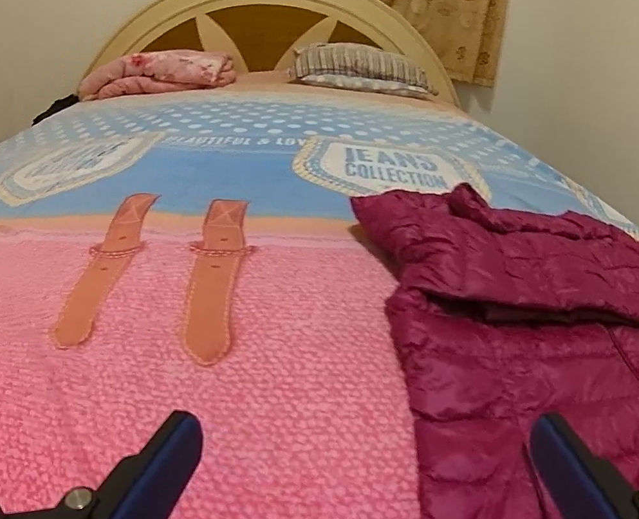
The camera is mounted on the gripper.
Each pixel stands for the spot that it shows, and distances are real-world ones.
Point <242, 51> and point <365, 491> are 1.9 meters apart.
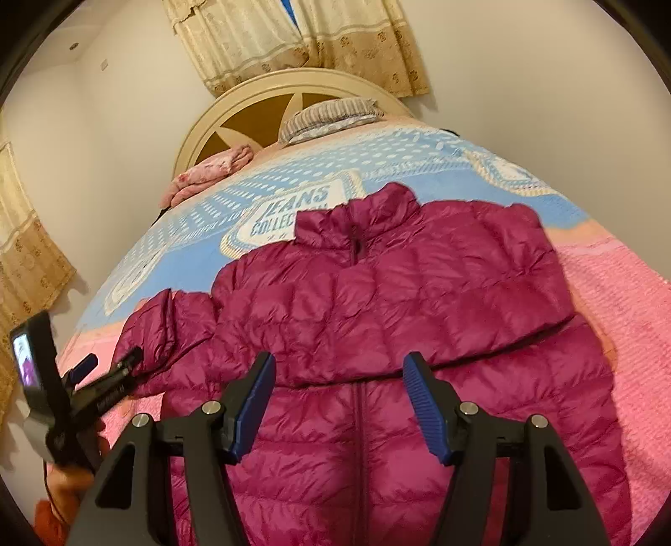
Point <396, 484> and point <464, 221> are 0.3 meters apart.
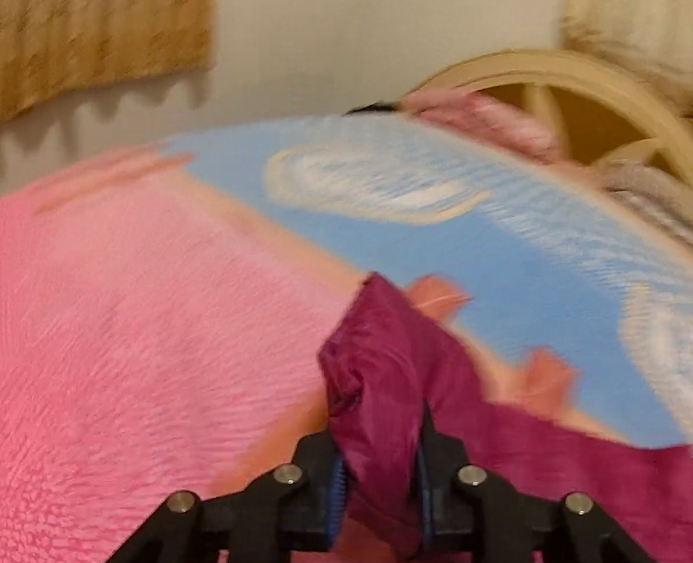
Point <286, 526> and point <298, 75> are 2.0 meters apart.
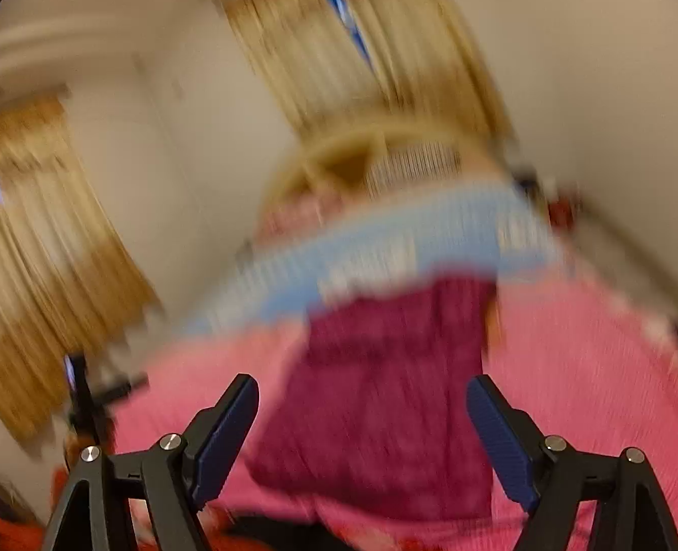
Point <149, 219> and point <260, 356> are 1.9 meters apart.
